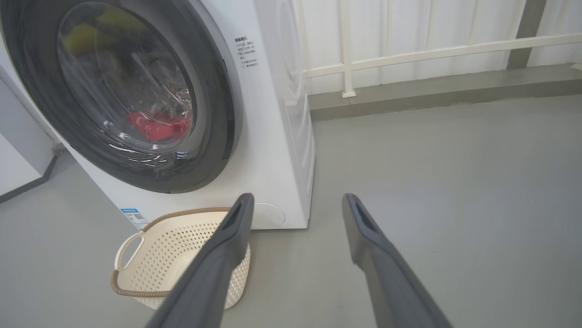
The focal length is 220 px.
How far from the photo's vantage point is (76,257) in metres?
0.710

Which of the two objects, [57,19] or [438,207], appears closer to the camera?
[57,19]

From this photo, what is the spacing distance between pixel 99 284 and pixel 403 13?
144.1 cm

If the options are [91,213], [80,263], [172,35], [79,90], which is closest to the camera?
[172,35]

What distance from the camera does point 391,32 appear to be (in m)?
0.972

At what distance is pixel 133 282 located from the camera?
1.622 ft

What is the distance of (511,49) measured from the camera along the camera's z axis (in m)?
0.996

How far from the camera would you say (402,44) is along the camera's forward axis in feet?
3.281

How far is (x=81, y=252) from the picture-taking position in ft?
2.380

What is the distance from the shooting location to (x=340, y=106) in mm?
1038

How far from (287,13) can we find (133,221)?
739 millimetres

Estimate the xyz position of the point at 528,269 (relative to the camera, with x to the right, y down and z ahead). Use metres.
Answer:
(0.455, 0.206, 0.400)

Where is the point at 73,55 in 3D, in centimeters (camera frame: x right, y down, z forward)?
(-42.8, -21.0, 42.3)

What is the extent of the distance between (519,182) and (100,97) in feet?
3.472

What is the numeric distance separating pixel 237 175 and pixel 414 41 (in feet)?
3.307

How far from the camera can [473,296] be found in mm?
391

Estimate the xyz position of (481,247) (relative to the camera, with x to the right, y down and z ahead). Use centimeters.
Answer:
(40.7, 18.1, 45.8)

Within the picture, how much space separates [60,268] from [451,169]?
126.8 centimetres

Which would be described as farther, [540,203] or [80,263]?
[80,263]

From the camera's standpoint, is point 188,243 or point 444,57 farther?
point 444,57

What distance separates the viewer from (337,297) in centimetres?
44.5

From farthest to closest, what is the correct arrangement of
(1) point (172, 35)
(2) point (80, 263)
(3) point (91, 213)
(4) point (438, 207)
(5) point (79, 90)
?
(3) point (91, 213)
(2) point (80, 263)
(4) point (438, 207)
(5) point (79, 90)
(1) point (172, 35)

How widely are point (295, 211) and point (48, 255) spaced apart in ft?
3.000
